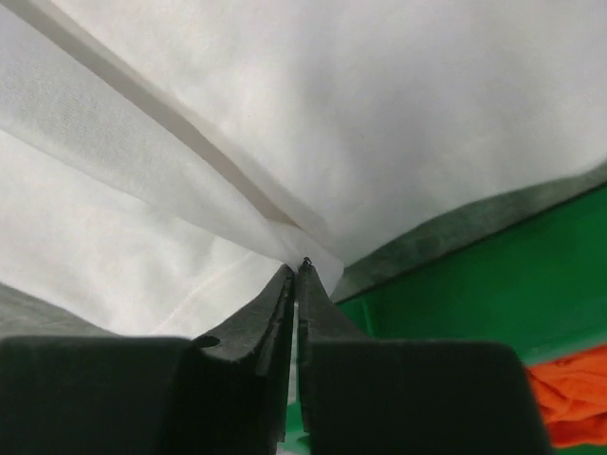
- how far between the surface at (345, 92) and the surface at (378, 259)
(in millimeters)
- about 86 mm
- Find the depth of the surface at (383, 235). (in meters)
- about 0.167 m
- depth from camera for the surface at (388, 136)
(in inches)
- about 5.2 in
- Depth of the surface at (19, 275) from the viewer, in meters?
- about 0.149 m
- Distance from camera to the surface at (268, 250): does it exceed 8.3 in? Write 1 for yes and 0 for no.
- 0
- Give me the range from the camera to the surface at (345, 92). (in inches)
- about 4.8 in
